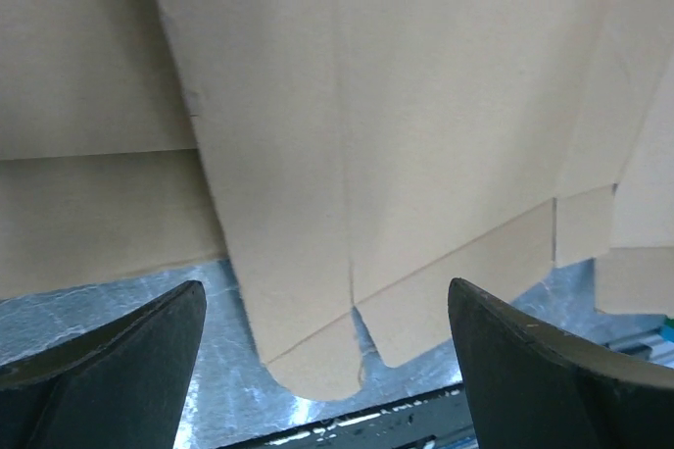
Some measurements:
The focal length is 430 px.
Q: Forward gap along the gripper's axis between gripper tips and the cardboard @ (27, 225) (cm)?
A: 1.3 centimeters
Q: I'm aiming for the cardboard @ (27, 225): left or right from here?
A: Left
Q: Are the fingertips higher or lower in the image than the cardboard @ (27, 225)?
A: Lower
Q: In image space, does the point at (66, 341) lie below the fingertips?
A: Yes
